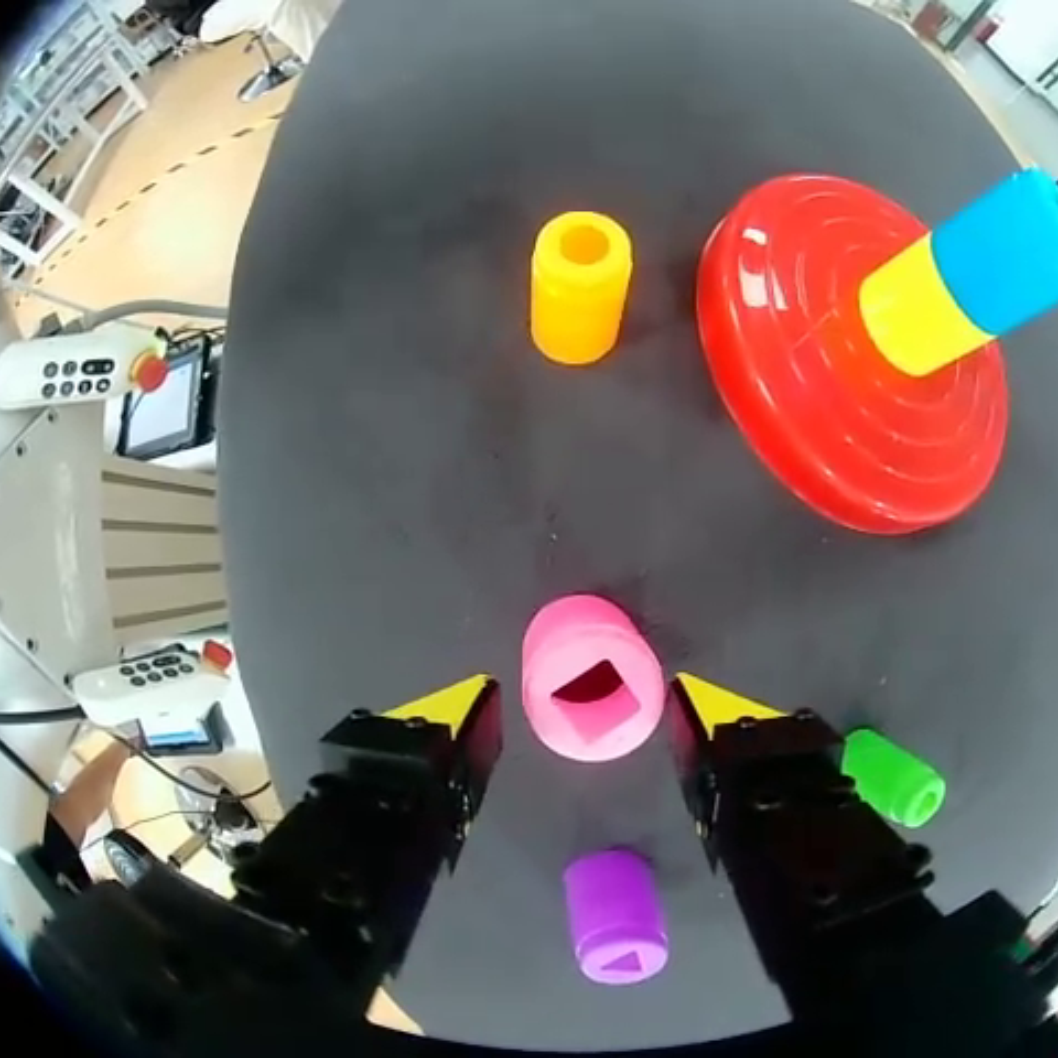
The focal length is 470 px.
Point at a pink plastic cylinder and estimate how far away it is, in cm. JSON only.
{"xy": [591, 673], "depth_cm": 10.9}
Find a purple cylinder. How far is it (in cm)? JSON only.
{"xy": [611, 898], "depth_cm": 12.6}
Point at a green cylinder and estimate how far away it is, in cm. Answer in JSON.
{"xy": [895, 783], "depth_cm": 12.8}
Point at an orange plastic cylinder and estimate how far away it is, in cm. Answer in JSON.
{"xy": [580, 263], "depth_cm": 12.1}
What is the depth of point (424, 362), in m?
0.16
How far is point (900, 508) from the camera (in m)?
0.15
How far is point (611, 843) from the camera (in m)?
0.16
